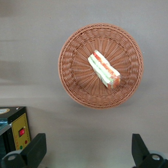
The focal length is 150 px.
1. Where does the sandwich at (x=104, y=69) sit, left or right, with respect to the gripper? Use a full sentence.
The lateral correction needed for the sandwich at (x=104, y=69) is to the right.
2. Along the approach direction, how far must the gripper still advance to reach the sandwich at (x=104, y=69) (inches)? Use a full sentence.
Depth-wise, along the approach, the sandwich at (x=104, y=69) lies in front of the fingers by 12.0 in.
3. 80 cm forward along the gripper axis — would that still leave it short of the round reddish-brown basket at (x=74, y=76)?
no
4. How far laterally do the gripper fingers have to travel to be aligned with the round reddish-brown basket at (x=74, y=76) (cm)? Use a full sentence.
Measured sideways from the fingers, the position of the round reddish-brown basket at (x=74, y=76) is 8.7 cm to the left.
